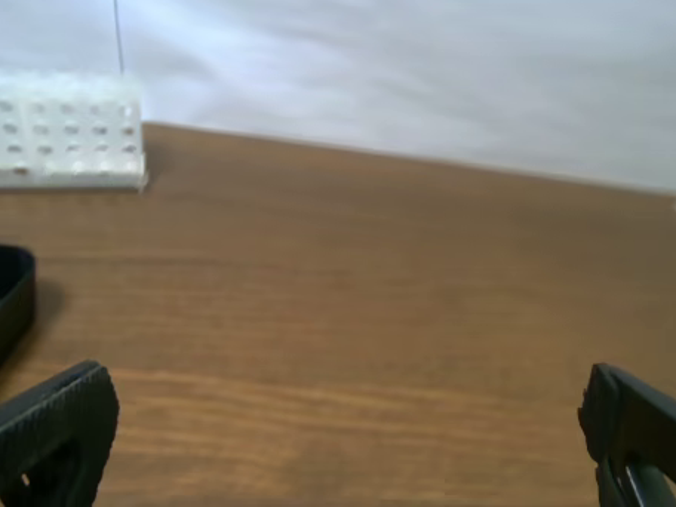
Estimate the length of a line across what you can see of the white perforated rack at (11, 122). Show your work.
Physical span ≈ 9.6 cm
Edge pixels: (11, 71), (13, 187)
Span in pixels = √((13 − 11)² + (187 − 71)²) = 116 px
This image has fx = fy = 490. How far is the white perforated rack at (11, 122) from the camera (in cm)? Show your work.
Depth = focal length × physical span / span in pixels = 490 × 9.6 / 116 = 40.6 cm
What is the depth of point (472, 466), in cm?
28.1
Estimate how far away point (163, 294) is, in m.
0.355
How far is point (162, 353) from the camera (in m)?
0.310
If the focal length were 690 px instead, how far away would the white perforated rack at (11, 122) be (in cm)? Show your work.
Depth = focal length × physical span / span in pixels = 690 × 9.6 / 116 = 57.1 cm
